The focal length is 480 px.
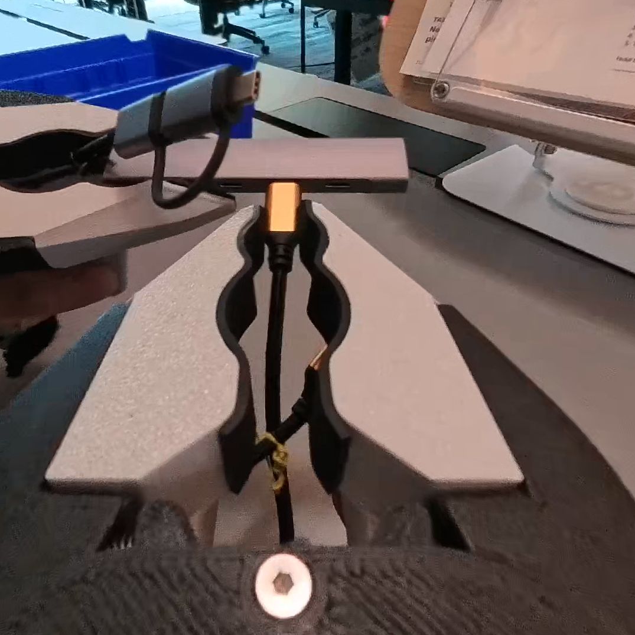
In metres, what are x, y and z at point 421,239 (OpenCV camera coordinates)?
(0.078, -0.064, 0.366)

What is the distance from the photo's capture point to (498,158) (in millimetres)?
462

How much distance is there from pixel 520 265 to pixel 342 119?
0.32 m

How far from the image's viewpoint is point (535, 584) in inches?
2.21

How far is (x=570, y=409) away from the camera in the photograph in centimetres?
25.6

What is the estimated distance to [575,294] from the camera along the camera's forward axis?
32.0 cm

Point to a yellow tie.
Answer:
[276, 463]

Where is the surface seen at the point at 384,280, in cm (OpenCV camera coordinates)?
(1.4, -0.9, 10.2)

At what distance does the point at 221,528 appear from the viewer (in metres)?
0.21

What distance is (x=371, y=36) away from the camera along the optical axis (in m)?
2.53

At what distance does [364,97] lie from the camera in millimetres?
619

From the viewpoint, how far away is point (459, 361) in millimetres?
85
